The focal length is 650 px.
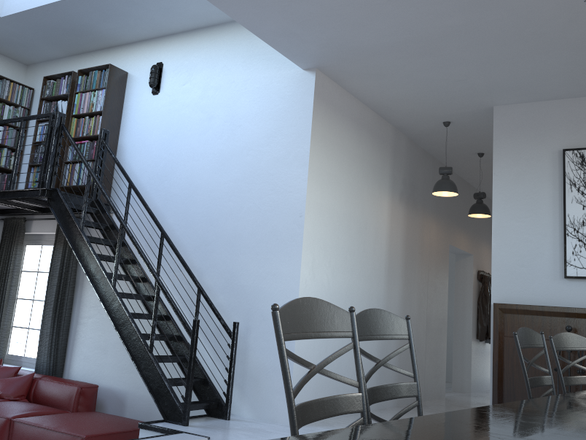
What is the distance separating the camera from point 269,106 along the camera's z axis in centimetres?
645

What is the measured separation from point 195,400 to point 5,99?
15.2 ft

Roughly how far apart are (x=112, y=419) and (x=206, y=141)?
9.42 ft

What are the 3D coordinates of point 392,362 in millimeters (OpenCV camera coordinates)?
(1166, 1661, 7726)

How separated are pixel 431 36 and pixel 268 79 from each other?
6.02 feet

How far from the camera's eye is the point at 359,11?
16.4 ft

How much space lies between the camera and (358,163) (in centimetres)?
702

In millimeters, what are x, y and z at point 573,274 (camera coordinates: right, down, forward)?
(2667, 514, 6222)

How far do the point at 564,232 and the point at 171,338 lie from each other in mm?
3900

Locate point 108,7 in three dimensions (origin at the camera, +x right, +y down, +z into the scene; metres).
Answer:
(-1.98, -2.28, 6.80)

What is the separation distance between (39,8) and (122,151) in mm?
1803

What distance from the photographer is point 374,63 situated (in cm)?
601

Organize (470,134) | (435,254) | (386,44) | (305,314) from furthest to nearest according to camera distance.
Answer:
(435,254) > (470,134) > (386,44) > (305,314)

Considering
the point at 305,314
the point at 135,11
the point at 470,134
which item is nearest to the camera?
the point at 305,314

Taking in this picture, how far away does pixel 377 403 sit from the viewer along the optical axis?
24.1ft

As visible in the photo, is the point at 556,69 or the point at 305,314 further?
the point at 556,69

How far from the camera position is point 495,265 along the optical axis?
6.64m

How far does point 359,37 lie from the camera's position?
5.48 m

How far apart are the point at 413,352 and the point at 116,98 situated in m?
6.07

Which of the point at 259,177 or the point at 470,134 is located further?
the point at 470,134

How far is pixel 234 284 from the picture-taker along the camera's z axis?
630 cm

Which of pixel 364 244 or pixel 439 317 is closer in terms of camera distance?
pixel 364 244

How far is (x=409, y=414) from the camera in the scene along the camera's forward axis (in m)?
7.21
